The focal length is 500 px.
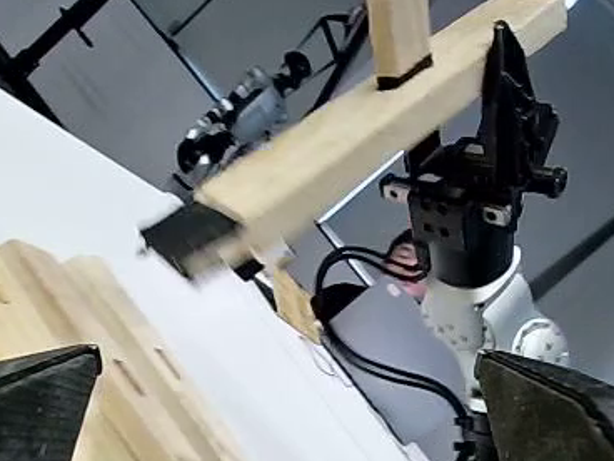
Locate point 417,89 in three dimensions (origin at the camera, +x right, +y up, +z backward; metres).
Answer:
(0.056, 0.070, -0.274)

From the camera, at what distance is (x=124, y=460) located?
256 mm

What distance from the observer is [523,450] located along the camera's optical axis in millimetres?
78

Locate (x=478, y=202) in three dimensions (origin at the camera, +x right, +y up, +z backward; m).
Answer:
(0.104, 0.016, -0.316)

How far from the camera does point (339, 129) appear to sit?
26.1cm

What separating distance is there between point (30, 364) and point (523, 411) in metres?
0.078

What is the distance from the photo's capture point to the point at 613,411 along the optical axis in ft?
0.208

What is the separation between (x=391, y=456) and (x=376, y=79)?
771 mm

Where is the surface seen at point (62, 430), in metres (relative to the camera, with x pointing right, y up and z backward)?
(-0.041, -0.033, -0.080)

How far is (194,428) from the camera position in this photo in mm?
324

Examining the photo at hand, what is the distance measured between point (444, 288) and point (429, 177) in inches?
3.17

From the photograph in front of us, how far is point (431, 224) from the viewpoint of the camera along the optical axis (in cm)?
33.3

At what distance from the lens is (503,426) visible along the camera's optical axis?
86 millimetres

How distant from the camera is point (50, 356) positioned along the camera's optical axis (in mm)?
80

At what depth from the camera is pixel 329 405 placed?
751 mm
